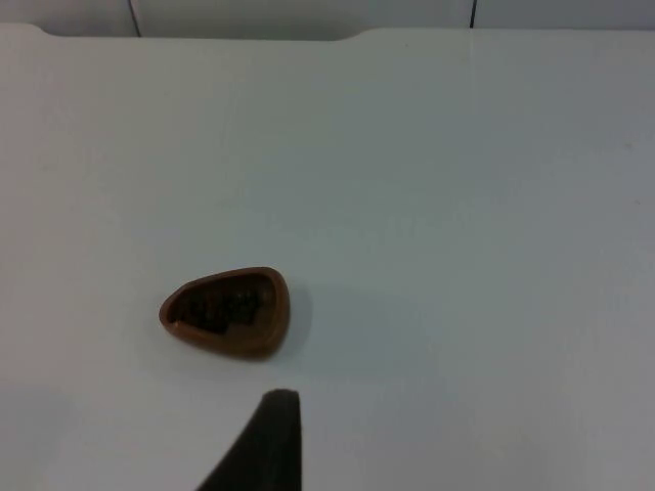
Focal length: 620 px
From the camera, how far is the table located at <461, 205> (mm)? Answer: Its depth is about 543 millimetres.
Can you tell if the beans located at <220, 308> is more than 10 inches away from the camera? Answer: yes
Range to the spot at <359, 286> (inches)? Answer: Roughly 19.3 inches.
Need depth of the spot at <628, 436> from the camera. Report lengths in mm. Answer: I'd say 403 millimetres.
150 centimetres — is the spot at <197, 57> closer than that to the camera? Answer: yes
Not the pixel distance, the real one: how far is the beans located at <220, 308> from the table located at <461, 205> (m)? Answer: Around 0.227 metres, point to point.
